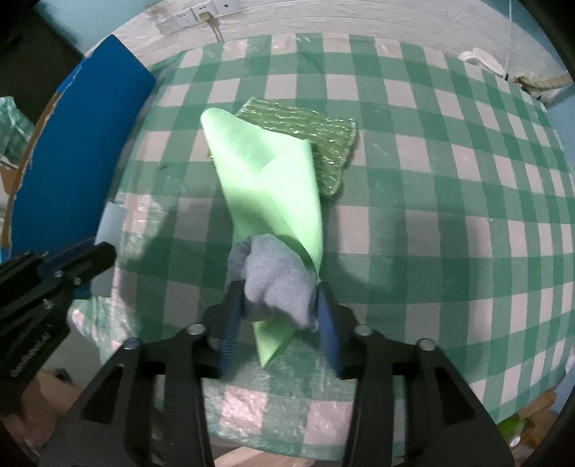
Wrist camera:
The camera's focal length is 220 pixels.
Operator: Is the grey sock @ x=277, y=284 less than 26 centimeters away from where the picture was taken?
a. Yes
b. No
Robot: a
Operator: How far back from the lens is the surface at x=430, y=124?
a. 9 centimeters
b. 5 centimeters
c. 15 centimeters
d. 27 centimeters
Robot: c
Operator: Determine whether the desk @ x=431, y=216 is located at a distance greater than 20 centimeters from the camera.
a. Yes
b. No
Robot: b
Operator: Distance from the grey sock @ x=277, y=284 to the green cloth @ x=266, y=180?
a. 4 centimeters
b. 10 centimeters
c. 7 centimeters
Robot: c
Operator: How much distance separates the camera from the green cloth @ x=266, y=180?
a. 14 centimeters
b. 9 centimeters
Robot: a
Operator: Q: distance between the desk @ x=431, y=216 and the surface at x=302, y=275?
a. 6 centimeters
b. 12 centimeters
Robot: b
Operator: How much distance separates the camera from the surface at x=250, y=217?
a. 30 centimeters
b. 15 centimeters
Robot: b
